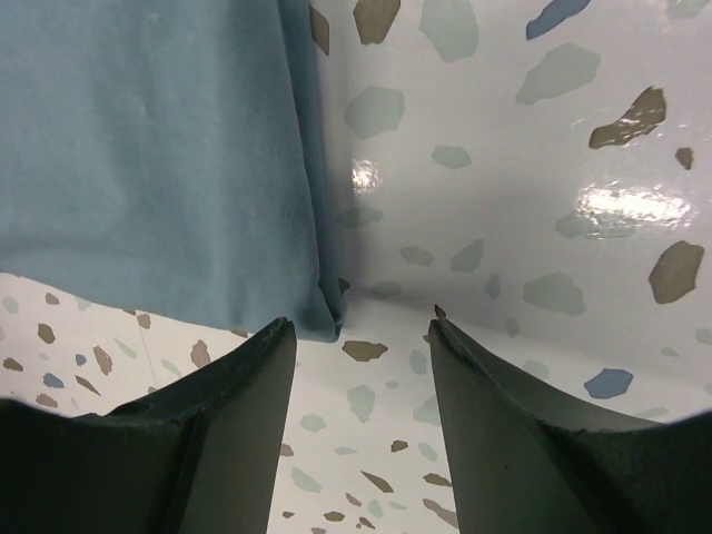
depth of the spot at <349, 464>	0.215 metres
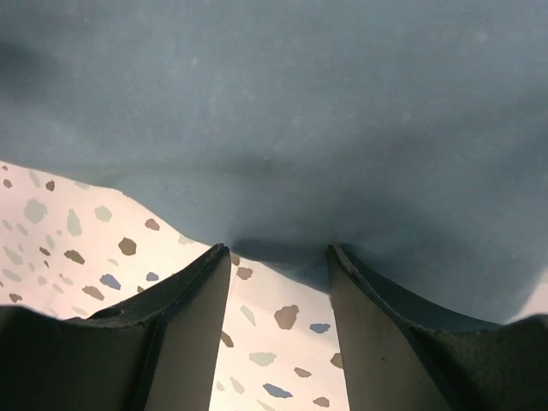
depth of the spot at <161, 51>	0.142 metres
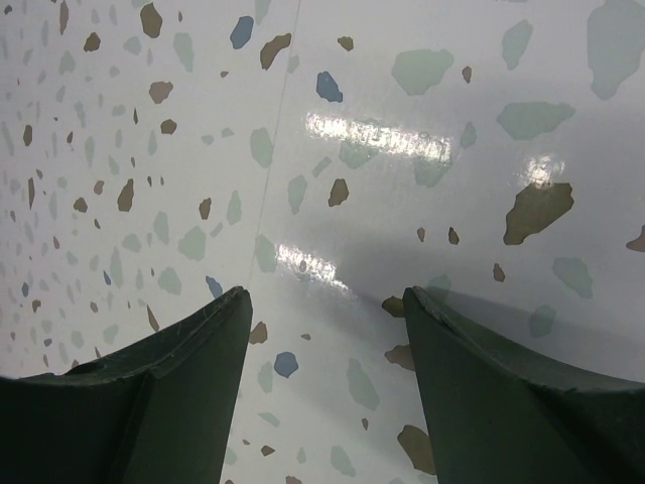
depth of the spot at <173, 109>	0.212 metres
